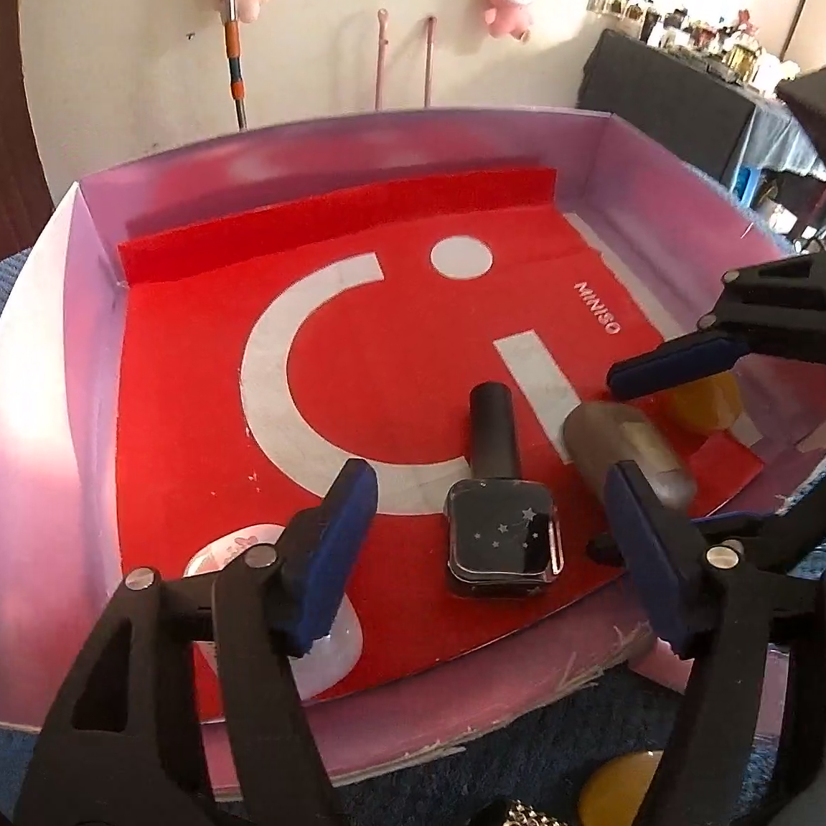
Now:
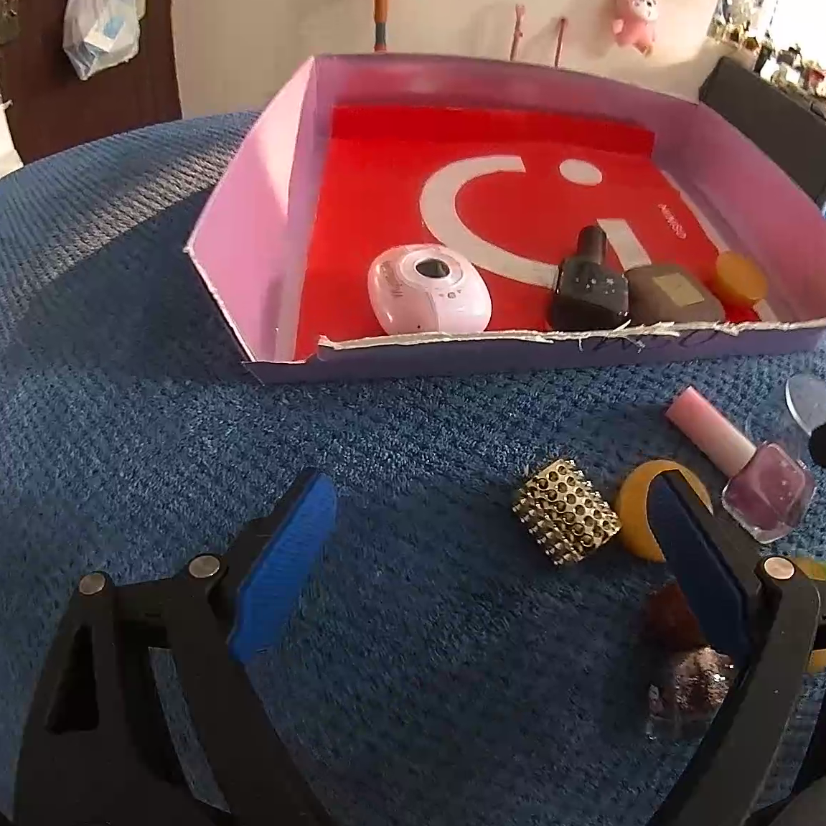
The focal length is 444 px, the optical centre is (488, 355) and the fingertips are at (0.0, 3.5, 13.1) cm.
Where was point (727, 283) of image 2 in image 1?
[691, 421]
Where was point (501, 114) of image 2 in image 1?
[350, 193]
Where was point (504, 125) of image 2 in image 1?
[354, 207]
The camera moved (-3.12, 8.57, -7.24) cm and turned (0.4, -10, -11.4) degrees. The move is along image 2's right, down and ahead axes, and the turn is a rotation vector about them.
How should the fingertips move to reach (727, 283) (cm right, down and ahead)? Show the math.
Match in image 1: (691, 421)
Lens distortion: too large to triangulate
Estimated depth ≈ 22.5 cm
Right of the camera ≈ 13.7 cm
Down from the camera ≈ -4.1 cm
From the fingertips = (right, down, depth) - fingertips = (13.7, -4.1, 22.5) - (0.0, 3.5, 13.1) = (13.7, -7.6, 9.4) cm
Would closing now pinch that exact spot? no
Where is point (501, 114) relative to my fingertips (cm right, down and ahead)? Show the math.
Match in image 1: (350, 193)
Lens distortion: too large to triangulate
Estimated depth ≈ 28.9 cm
Right of the camera ≈ 1.0 cm
Down from the camera ≈ -17.5 cm
From the fingertips = (right, down, depth) - fingertips = (1.0, -17.5, 28.9) - (0.0, 3.5, 13.1) = (1.0, -21.0, 15.8) cm
Would closing now pinch that exact spot? no
